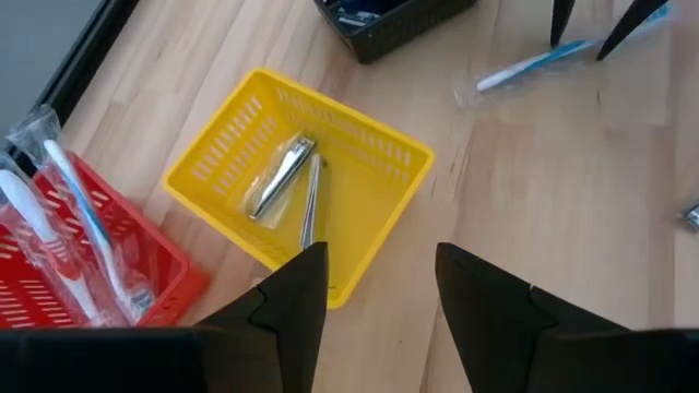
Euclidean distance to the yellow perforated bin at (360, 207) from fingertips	160 millimetres.
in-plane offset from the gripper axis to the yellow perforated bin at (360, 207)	4 millimetres to the left; 42 millimetres down.
